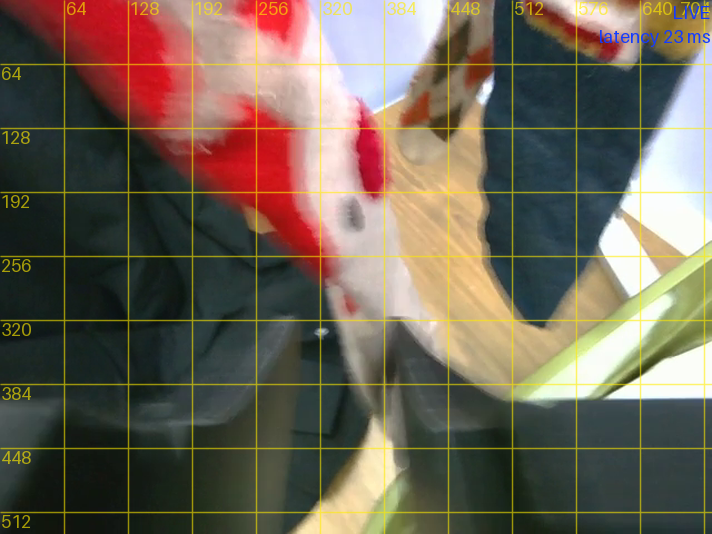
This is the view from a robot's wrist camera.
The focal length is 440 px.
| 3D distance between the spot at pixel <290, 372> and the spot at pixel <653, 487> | 11.0 centimeters |
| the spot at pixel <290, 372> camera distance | 13.0 centimeters |
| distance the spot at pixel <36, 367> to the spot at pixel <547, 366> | 34.9 centimeters |
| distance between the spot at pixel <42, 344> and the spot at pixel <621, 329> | 39.5 centimeters |
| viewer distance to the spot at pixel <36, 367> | 31.7 centimeters |
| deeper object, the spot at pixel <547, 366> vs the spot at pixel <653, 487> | the spot at pixel <547, 366> |
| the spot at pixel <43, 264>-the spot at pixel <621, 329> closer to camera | the spot at pixel <621, 329> |
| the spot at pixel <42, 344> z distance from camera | 32.6 centimeters |
